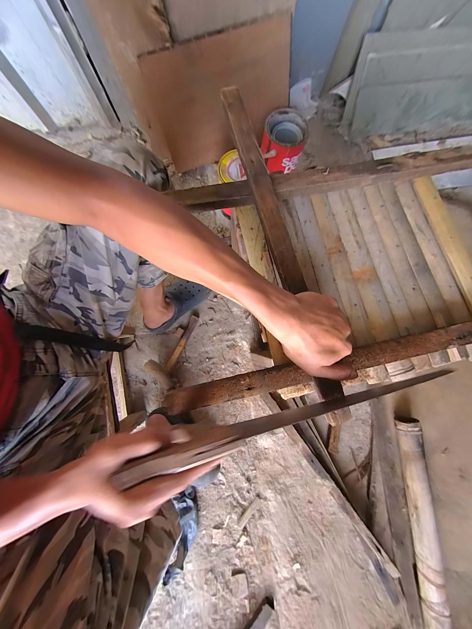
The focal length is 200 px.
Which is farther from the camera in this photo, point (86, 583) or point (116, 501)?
point (86, 583)

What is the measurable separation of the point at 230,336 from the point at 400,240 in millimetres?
537

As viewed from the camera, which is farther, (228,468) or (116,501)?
(228,468)

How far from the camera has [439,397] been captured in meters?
0.695

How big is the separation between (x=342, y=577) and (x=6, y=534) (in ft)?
2.839

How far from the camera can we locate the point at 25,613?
0.226m

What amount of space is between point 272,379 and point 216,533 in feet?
2.300

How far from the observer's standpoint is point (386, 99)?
2.548 feet

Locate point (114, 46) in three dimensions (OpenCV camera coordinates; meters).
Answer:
(-0.300, -0.660, 0.498)

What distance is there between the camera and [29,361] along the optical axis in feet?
1.091

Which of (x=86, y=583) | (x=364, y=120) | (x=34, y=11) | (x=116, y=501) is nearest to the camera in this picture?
(x=116, y=501)

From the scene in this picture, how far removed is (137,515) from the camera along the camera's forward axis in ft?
0.574

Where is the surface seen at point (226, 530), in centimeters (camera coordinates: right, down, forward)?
(-2.9, 68.5, 64.1)

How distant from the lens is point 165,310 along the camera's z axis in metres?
0.626

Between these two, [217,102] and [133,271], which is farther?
[217,102]

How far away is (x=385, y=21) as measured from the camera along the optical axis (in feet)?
2.420

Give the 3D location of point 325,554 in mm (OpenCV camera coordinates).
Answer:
(265, 713, 601)

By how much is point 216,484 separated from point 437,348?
0.726 meters

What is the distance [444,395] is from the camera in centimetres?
69.5

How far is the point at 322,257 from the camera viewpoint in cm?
34.4

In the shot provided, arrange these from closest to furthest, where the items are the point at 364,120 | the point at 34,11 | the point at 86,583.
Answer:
the point at 86,583 < the point at 34,11 < the point at 364,120

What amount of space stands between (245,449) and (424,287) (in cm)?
67.6

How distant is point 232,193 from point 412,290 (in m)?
0.338
